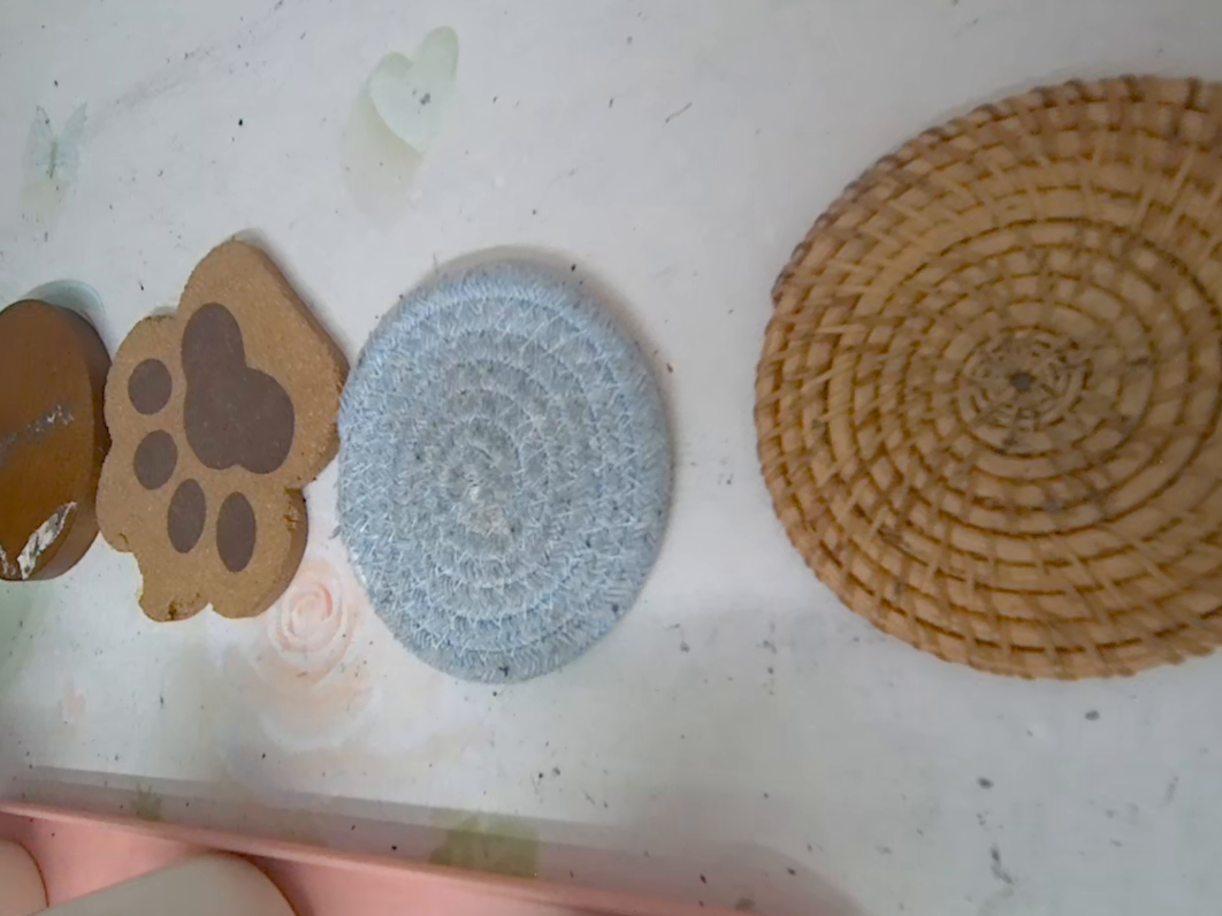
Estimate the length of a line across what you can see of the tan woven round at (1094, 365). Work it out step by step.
Actual span ≈ 10.4 cm
Edges: (1018, 96), (1177, 660)
Apparent span = √((1177 − 1018)² + (660 − 96)²) = 586 px
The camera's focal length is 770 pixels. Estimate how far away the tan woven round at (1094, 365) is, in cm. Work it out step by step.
Depth = focal length × actual span ÷ apparent span = 770 × 10.4 ÷ 586 = 13.7 cm
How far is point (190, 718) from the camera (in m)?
0.279
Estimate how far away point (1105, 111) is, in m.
0.145
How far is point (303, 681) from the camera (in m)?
0.252
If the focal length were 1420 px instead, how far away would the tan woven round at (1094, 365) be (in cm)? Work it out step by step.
Depth = focal length × actual span ÷ apparent span = 1420 × 10.4 ÷ 586 = 25.2 cm
